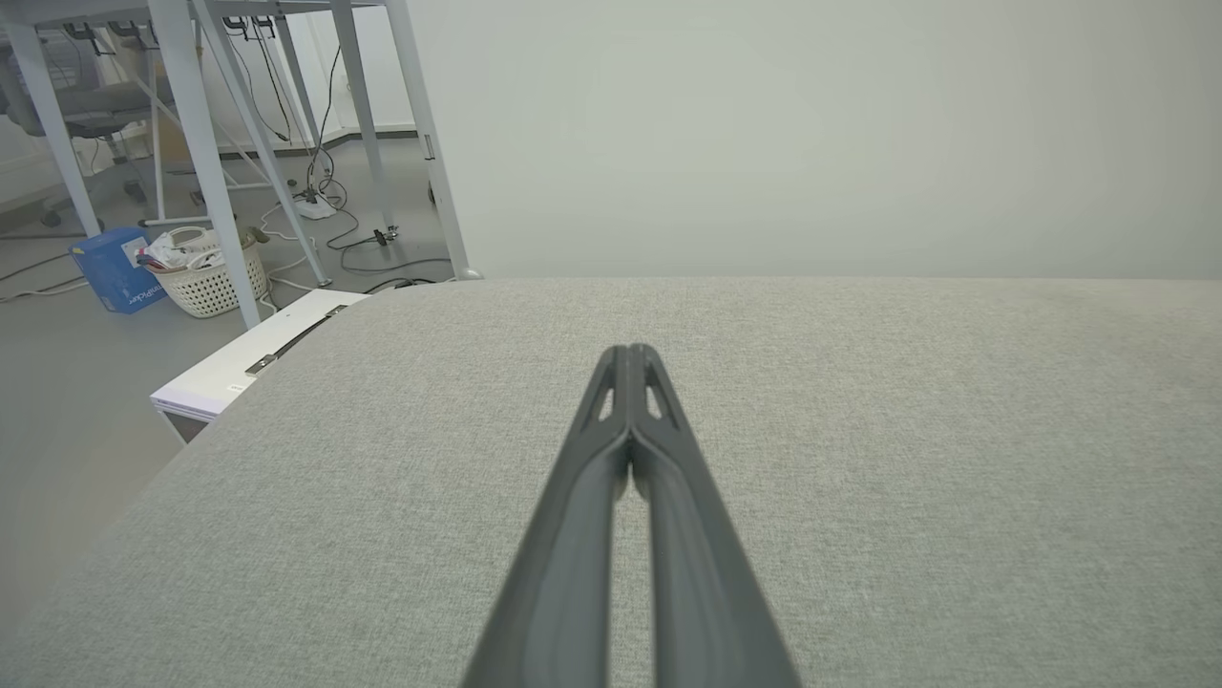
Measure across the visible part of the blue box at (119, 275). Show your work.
True size ≈ 22.9 cm
Edges: (103, 232), (133, 311)
Apparent size = √((133 − 103)² + (311 − 232)²) = 85 px
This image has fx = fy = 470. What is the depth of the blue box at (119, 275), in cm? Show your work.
Distance from the camera = focal length × true size / apparent size = 470 × 22.9 / 85 = 126.6 cm
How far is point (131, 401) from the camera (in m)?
0.963
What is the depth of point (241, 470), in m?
0.292
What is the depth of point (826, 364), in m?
0.327
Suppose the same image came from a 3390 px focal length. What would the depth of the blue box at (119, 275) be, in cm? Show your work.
Distance from the camera = focal length × true size / apparent size = 3390 × 22.9 / 85 = 913.3 cm
